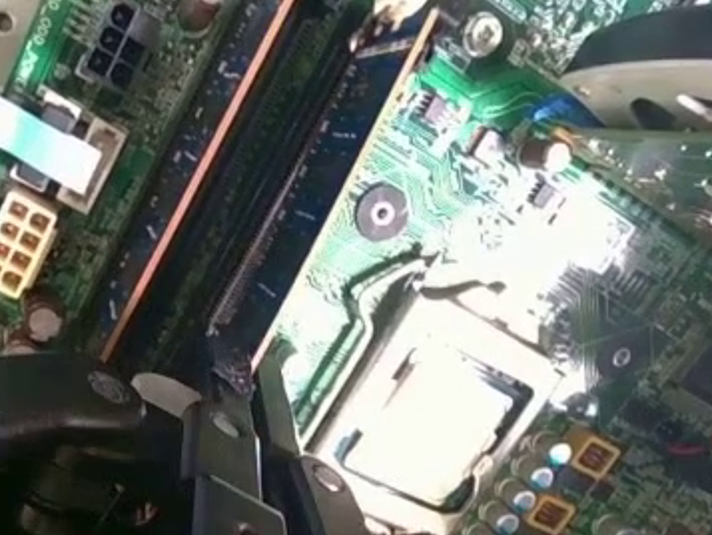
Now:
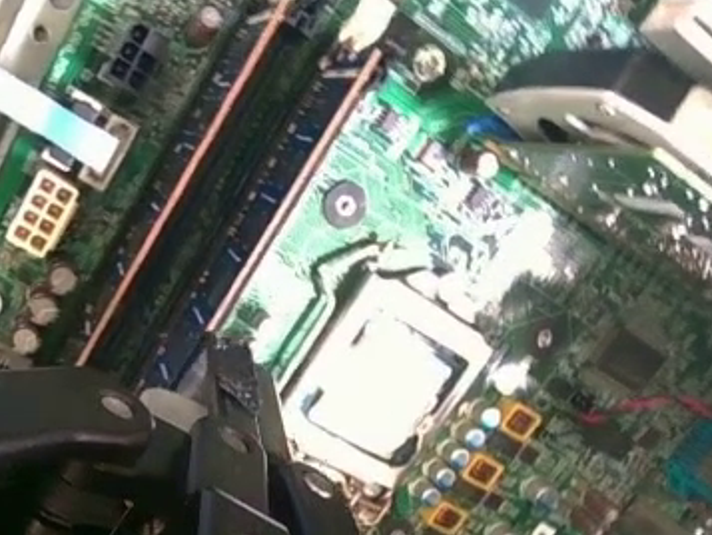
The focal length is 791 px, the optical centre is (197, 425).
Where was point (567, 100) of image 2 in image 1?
[684, 76]
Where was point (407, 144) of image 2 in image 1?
[456, 136]
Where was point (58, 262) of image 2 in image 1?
[38, 302]
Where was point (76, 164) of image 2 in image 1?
[52, 184]
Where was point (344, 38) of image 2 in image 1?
[380, 9]
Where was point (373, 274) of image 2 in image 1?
[418, 294]
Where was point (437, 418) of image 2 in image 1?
[497, 456]
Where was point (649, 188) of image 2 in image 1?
out of view
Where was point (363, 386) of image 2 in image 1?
[410, 425]
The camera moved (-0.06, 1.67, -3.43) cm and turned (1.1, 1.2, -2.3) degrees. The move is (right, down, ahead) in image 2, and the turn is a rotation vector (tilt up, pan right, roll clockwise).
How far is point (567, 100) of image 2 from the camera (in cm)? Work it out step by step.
Same point in image 1: (684, 76)
Lens distortion: small
Corrected for the turn = (684, 76) rotated by (-1.1, -1.2, 2.3) degrees = (671, 117)
Shift in x = 671 − 567 = 104 px
Pixels from centre = 671 − 197 = 474 px
Depth = (focal length × move right − pixels from centre × move ahead) ÷ shift = (791 × (-0.06) − 474 × (-3.43)) ÷ 104 = (-47.46 − (-1625.82)) ÷ 104 = 1578.36 ÷ 104 = 15.2 cm
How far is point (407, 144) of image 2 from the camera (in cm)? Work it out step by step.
Same point in image 1: (456, 136)
Lens distortion: small
Corrected for the turn = (456, 136) rotated by (-1.1, -1.2, 2.3) degrees = (447, 165)
Shift in x = 447 − 407 = 40 px
Pixels from centre = 447 − 197 = 250 px
Depth = (focal length × move right − pixels from centre × move ahead) ÷ shift = (791 × (-0.06) − 250 × (-3.43)) ÷ 40 = (-47.46 − (-857.5)) ÷ 40 = 810.04 ÷ 40 = 20.3 cm
